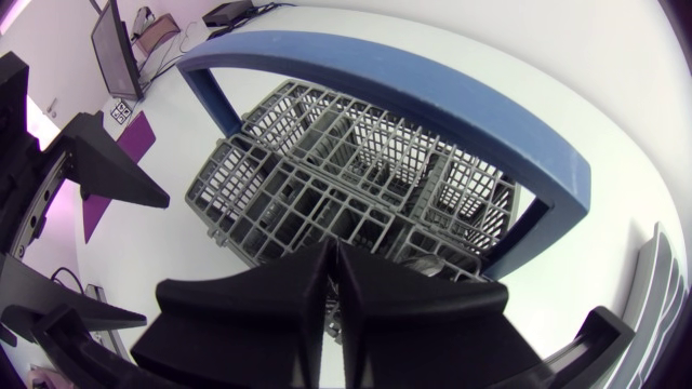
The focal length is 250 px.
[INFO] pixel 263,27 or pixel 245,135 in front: pixel 245,135
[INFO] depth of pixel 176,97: 517 mm
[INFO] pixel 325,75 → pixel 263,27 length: 713 mm
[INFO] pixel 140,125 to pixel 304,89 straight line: 599 mm
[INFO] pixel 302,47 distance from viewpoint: 66 mm
